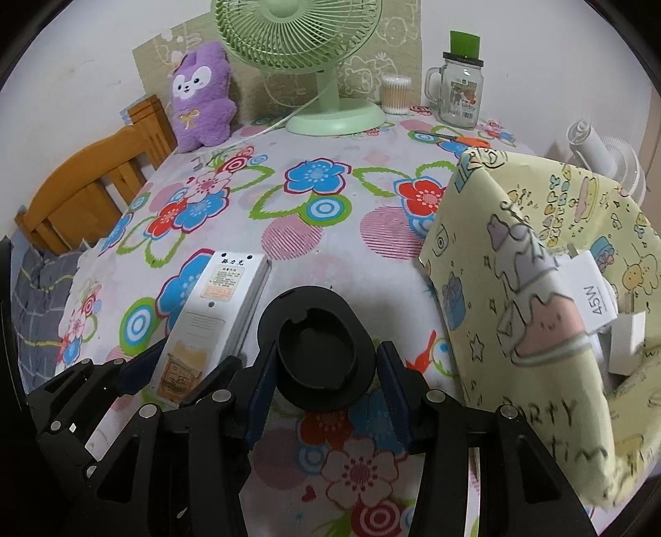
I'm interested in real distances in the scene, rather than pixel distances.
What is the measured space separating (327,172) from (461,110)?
0.287 m

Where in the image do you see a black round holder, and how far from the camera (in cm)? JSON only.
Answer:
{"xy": [316, 351], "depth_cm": 11.9}

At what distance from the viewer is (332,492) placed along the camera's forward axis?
10.3 centimetres

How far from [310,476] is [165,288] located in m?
0.192

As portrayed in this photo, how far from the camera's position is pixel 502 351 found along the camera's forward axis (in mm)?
81

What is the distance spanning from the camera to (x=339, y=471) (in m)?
0.110

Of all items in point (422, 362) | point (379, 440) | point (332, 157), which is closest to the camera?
point (379, 440)

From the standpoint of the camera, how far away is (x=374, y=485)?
103 millimetres

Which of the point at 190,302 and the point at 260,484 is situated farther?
the point at 190,302

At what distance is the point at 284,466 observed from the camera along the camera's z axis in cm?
11.3

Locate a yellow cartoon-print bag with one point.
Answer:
(550, 289)

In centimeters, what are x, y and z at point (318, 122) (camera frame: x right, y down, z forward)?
(-1.5, -24.6, 33.3)

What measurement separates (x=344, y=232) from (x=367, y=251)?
0.029m

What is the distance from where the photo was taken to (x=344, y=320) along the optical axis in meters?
0.127

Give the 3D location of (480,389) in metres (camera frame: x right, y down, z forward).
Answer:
(0.072, 0.051, 0.098)

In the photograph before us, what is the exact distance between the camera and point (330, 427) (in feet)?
0.412

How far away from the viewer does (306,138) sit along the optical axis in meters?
0.341

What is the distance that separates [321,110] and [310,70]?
0.109 m

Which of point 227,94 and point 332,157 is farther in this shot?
point 227,94
